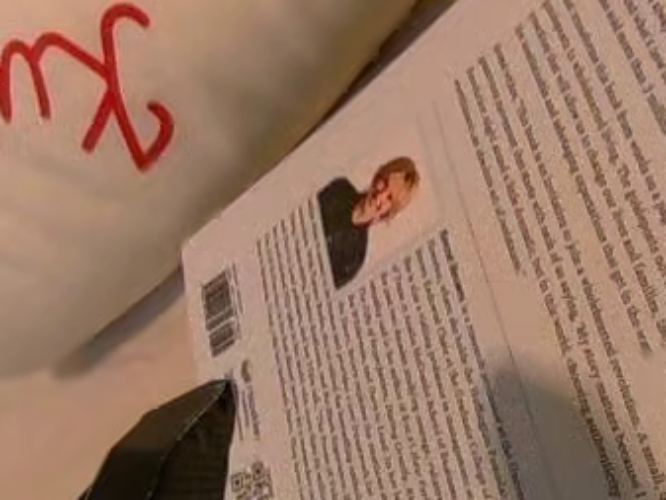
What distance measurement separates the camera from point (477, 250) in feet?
0.538

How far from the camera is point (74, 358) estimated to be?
1.037 ft

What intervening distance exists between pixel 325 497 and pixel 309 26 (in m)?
0.120

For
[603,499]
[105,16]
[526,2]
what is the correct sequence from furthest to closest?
[105,16]
[526,2]
[603,499]

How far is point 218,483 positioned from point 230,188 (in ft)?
0.507

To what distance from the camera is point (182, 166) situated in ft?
0.789

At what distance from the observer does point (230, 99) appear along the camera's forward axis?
22.8 centimetres

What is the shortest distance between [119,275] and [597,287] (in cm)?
17.3

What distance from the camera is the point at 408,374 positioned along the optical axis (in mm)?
172

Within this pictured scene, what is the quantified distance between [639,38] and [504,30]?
1.42 inches

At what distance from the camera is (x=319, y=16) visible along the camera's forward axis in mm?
214

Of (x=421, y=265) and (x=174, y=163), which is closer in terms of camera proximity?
(x=421, y=265)

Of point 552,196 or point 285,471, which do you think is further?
point 285,471

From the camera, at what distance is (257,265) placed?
22.9 centimetres

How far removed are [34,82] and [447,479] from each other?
0.515 ft

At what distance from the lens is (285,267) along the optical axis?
0.218 m

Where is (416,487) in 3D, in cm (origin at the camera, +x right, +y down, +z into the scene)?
(1.7, 4.9, 16.3)

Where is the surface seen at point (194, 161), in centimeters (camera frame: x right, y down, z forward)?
(-3.9, -2.5, 24.0)

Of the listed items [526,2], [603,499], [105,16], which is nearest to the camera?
[603,499]

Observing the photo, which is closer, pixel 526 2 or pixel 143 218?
pixel 526 2

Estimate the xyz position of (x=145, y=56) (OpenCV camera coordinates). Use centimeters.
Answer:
(-4.8, -5.0, 22.0)

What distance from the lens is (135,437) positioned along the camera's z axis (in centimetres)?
9.0
